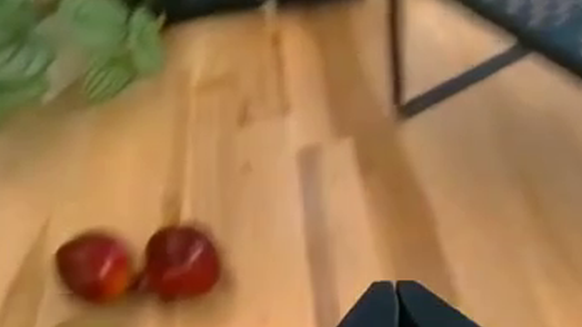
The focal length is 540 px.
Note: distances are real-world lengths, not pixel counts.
Prompt: What is the direct line distance between the spot at pixel <519, 214> and the spot at pixel <451, 246>?
Response: about 5 centimetres

Prompt: Find the depth of the spot at pixel <267, 217>.
Response: about 38 centimetres

Prompt: camera to the spot at pixel <227, 232> distance pls
Response: about 38 centimetres

Prompt: Give the depth of the spot at pixel <519, 214> relative to the camera.
Response: about 34 centimetres

Prompt: Give me the depth of the spot at pixel <245, 82>.
Response: about 50 centimetres

